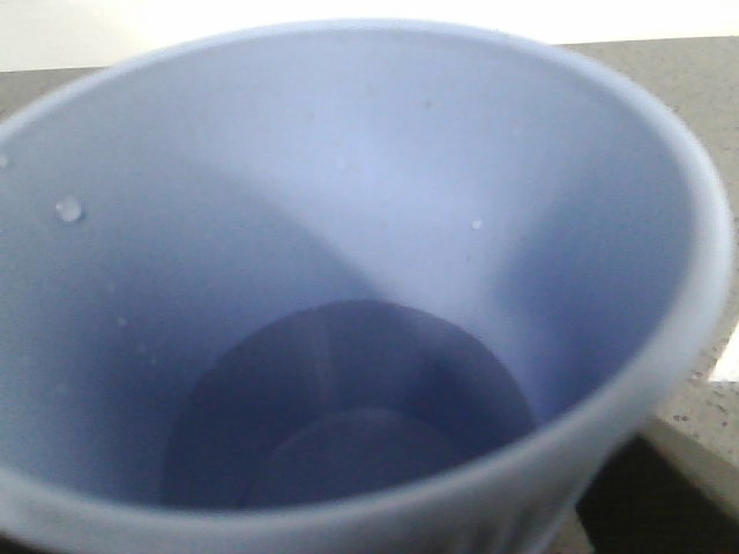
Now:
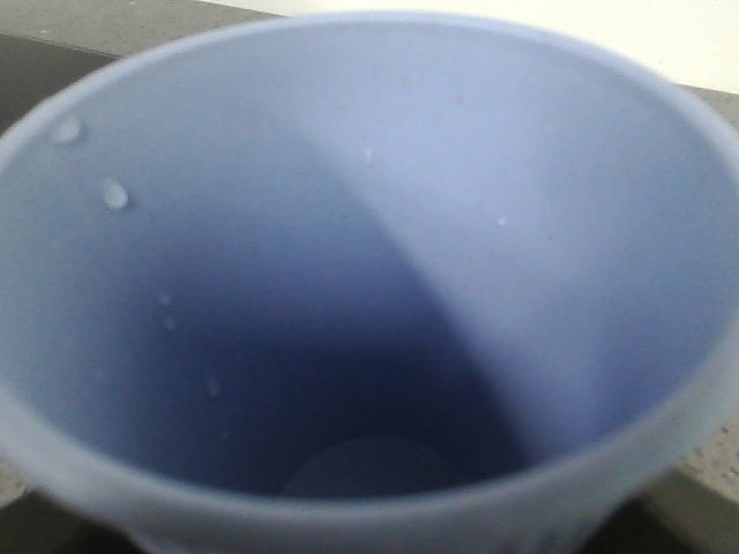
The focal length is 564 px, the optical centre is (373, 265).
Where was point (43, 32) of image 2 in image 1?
out of view
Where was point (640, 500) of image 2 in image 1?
on the gripper
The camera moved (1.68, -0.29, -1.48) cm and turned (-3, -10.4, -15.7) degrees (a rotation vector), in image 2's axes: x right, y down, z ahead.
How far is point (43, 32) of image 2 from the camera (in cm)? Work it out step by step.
Match in image 1: out of view, so can't triangulate
Depth ≈ 38.8 cm
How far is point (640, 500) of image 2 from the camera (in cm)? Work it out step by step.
Match in image 1: it moves with the camera, so can't triangulate
Depth ≈ 6.2 cm
